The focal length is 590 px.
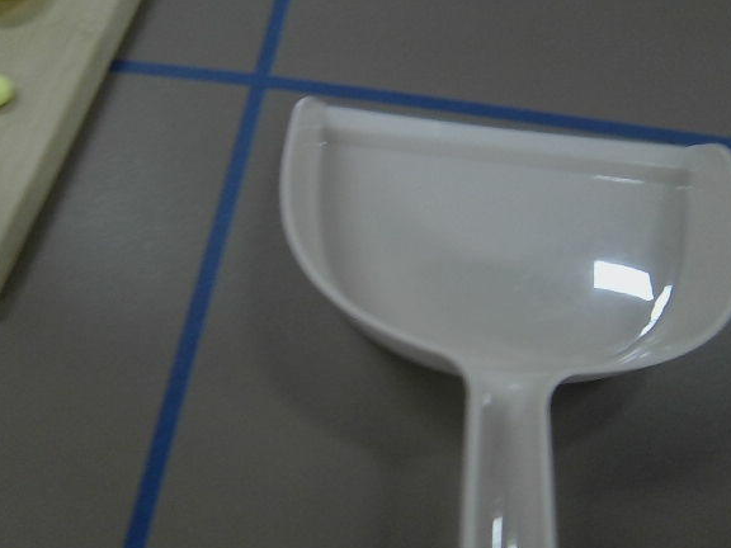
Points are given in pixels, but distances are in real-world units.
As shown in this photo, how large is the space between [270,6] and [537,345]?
279 millimetres

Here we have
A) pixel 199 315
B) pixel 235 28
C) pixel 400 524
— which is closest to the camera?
pixel 400 524

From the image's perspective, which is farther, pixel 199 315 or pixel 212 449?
pixel 199 315

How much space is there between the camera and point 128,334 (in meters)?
0.319

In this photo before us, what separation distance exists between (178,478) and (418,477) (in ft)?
0.385

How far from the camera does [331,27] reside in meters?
0.388

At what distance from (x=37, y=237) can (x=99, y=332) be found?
0.235ft

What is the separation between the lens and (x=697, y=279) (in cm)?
30.1

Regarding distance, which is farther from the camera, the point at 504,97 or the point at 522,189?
the point at 504,97

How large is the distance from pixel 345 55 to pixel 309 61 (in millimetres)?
24

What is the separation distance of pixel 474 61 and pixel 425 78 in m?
0.032

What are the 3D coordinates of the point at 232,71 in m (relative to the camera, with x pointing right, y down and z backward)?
(-0.084, -0.128, -0.378)

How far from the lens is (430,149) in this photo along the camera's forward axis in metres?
0.344

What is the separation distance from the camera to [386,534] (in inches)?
10.76

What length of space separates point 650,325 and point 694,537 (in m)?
0.101

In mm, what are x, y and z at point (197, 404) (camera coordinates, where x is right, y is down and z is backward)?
(-86, 66, -303)

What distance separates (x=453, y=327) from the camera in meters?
0.306

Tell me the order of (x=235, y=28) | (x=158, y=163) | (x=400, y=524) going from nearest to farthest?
(x=400, y=524) → (x=158, y=163) → (x=235, y=28)

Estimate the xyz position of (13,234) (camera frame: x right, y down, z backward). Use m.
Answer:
(-0.194, -0.022, -0.331)

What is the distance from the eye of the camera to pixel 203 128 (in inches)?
14.34

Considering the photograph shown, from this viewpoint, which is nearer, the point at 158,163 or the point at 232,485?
the point at 232,485

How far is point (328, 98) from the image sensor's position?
0.366m

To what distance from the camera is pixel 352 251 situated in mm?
322
